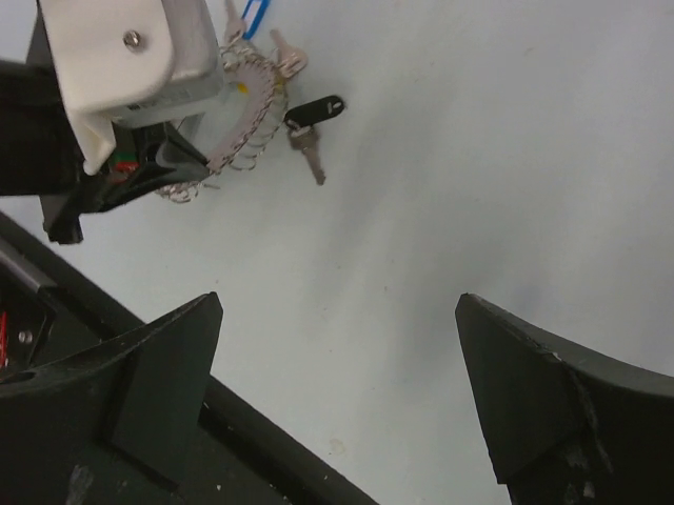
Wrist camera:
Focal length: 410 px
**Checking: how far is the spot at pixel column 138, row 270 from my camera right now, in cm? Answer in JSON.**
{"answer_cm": 39.6}

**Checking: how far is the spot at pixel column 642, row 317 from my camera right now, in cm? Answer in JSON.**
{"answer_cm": 23.5}

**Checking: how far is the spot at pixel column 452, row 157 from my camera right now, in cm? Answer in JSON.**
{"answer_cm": 28.8}

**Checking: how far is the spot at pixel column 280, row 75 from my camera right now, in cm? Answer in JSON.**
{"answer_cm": 34.4}

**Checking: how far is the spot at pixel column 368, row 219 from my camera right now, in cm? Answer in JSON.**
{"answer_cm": 30.8}

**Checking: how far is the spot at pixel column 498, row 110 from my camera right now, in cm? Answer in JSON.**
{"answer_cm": 27.9}

